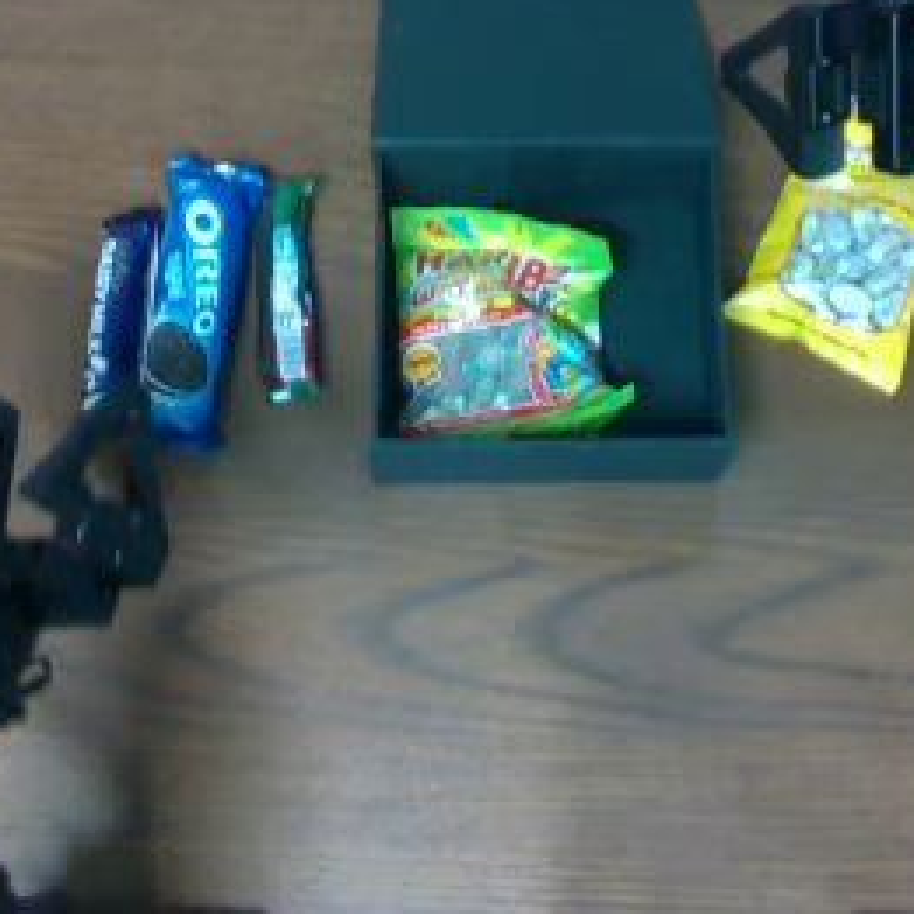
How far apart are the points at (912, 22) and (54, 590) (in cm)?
39.0
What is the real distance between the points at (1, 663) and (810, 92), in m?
0.383
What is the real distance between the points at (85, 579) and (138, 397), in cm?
8.0
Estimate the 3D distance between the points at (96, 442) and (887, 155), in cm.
33.0
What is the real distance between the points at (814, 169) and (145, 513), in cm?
30.3
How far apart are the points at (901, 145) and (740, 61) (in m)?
0.086
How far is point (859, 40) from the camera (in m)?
0.590
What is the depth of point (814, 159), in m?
0.602
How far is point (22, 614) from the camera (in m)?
0.642
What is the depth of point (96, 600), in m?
0.645
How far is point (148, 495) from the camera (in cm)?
66.3
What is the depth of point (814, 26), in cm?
57.7
